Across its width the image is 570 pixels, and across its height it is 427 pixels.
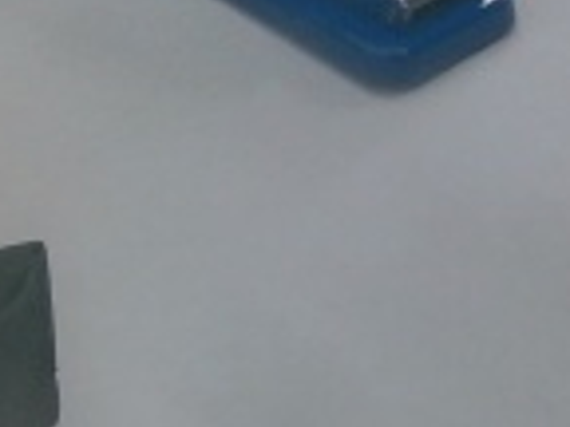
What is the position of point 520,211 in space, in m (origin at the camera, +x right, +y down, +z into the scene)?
(0.050, 0.000, 0.182)

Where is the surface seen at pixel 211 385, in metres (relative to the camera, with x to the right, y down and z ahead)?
(-0.013, 0.032, 0.159)

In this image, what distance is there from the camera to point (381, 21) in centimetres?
21.4

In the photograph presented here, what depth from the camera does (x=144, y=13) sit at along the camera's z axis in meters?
0.248

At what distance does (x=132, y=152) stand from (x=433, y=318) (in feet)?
0.277

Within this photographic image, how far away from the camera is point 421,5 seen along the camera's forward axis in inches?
8.36

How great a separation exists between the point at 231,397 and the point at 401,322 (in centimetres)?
3.6

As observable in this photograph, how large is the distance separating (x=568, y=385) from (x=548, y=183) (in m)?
0.052

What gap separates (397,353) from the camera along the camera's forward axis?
0.160 m

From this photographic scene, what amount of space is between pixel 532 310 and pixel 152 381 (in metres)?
0.073

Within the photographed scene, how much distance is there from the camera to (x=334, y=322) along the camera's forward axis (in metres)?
0.167

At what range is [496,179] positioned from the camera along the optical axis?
189 mm

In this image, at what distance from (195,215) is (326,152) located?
0.034 meters

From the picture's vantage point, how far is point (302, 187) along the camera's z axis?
7.59 inches

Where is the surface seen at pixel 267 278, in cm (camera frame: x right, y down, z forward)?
(-0.3, 1.3, 17.5)

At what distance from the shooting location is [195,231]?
0.612 feet

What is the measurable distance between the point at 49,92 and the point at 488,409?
140mm

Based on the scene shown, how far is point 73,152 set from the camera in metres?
0.208
